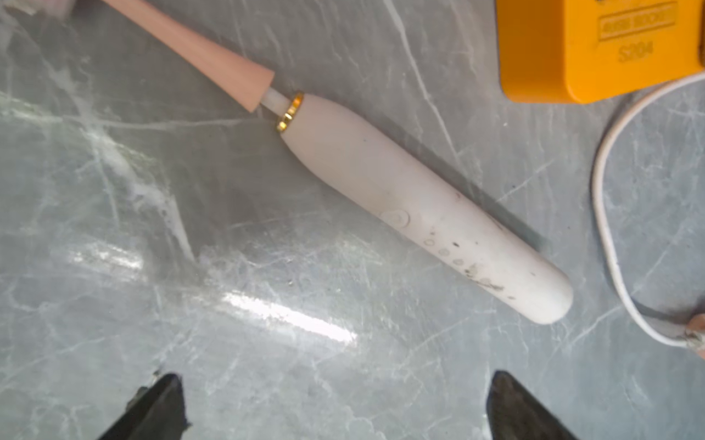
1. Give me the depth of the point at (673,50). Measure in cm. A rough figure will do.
13 cm.
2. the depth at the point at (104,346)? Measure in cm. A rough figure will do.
13 cm.
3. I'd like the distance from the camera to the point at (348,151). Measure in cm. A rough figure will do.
11 cm.
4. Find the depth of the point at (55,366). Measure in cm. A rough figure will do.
13 cm.
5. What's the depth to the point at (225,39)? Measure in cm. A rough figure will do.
11 cm.
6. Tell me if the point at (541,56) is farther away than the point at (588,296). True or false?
False.
